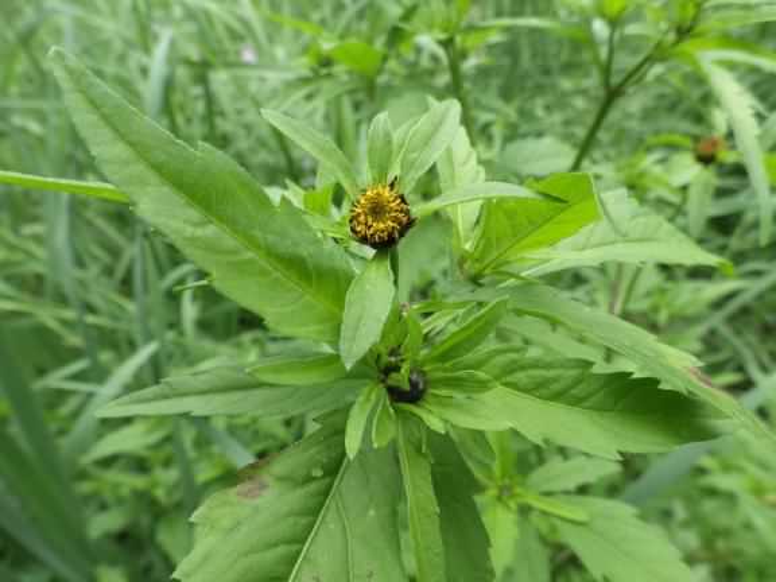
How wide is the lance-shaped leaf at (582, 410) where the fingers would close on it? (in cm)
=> 1.8
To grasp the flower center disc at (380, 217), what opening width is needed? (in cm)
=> 1.3
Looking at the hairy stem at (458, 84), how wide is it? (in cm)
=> 0.4
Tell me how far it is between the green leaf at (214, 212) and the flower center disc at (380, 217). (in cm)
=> 3.7
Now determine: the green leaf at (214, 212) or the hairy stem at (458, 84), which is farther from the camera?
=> hairy stem
